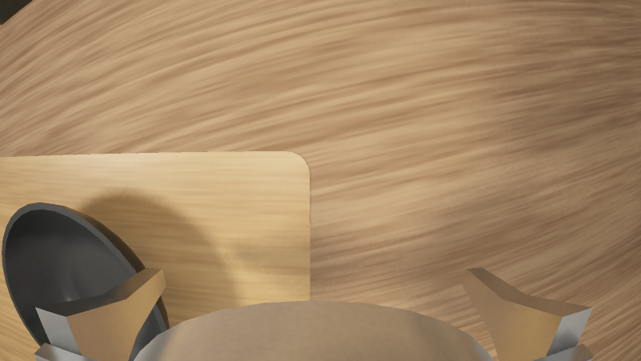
Q: Is the bowl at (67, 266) leftwards compared to the claw?
A: yes
Q: tell me up or down in the wrist image to point at the bowl
Answer in a sentence.
A: As shown by the wrist cam, the gripper reaches the bowl in aim by moving down.
Q: is the gripper right of the point at (55, 166)
A: yes
Q: how far are the fingertips from the point at (475, 97)? Answer in a sentence.
A: From the fingertips, the distance to the point at (475, 97) comes to 3.8 inches.
Q: At what distance from the camera does the bowl appear? Answer in a sentence.
A: The image puts the bowl at a depth of 5.4 inches.
Q: Along the approach direction, how far must the gripper still advance to reach the point at (55, 166)? Answer in a sentence.
A: Moving straight along its axis, the tool tip reaches the level of the point at (55, 166) after 1.3 inches.
